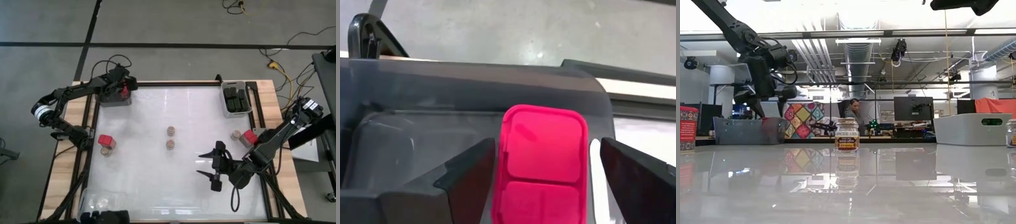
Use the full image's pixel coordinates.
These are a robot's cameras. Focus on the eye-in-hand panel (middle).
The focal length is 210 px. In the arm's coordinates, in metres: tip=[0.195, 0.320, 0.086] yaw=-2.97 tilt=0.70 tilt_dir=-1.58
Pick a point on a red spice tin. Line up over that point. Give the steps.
Red spice tin: at (541, 162)
Going straight down, the gripper lands at: (548, 146)
Offset right in the image ~ -0.005 m
Offset up in the image ~ -0.009 m
Image right, in the arm's axes = (cos(yaw), sin(yaw)) = (cos(-2.97), sin(-2.97)) = (-0.985, -0.171)
Image up, in the arm's axes = (-sin(yaw), cos(yaw)) = (0.171, -0.985)
Move = offset right * image right + offset up * image up = -0.005 * (-0.985, -0.171) + (-0.009) * (0.171, -0.985) = (0.003, 0.010) m
Target = tip + move = (0.195, 0.320) + (0.003, 0.010) = (0.198, 0.330) m
Distance to move = sqrt(0.003**2 + 0.010**2) = 0.010 m
Lined up already (within 0.02 m)? 0.010 < 0.02, so yes
